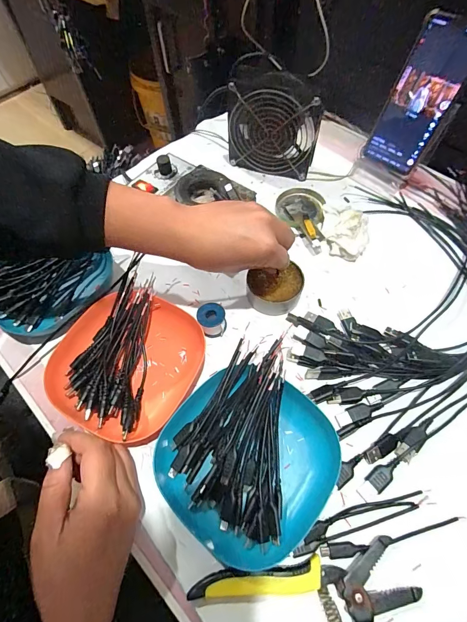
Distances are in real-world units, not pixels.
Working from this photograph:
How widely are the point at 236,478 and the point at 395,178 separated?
1.416ft

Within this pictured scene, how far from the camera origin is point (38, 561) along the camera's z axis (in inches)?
8.75

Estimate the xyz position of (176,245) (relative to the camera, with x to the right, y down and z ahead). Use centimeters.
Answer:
(-5.0, -5.8, 29.4)

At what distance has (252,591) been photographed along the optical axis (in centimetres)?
25.2

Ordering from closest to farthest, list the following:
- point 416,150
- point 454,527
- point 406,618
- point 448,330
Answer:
point 406,618 < point 454,527 < point 448,330 < point 416,150

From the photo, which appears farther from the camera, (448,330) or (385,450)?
(448,330)

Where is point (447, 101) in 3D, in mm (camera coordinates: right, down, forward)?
(255, -250, 399)

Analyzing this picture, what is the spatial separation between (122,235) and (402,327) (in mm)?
299

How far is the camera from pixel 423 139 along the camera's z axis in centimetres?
43.0

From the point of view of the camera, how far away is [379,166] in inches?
18.58

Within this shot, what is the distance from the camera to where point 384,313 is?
375 millimetres

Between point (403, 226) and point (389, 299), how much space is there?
120 mm

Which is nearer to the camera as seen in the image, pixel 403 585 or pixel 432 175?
pixel 403 585

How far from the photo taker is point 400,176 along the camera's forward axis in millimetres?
459

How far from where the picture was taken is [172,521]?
28.3 centimetres

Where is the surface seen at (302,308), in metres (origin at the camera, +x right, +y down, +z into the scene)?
(0.078, -0.003, 0.383)

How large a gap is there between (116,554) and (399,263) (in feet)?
1.334

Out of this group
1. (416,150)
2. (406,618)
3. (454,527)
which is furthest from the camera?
(416,150)

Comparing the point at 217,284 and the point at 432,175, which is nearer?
the point at 217,284

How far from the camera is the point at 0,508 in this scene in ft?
0.811

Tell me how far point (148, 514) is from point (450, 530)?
0.823ft

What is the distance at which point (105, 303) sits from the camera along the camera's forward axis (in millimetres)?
359

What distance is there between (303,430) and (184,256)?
0.190 m
